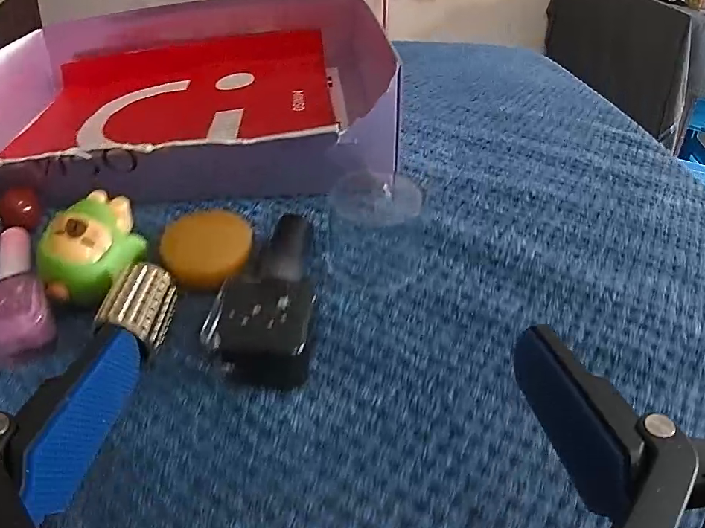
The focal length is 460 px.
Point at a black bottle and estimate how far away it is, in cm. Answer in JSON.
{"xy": [269, 329], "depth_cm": 13.9}
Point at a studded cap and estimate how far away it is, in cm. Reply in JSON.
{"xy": [138, 310], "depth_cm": 14.3}
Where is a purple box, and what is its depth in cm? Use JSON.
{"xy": [250, 168], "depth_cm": 21.7}
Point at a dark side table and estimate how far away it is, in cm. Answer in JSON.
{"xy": [697, 68], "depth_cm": 82.9}
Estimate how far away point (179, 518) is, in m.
0.102
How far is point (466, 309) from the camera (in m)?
0.166
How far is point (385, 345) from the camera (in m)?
0.154
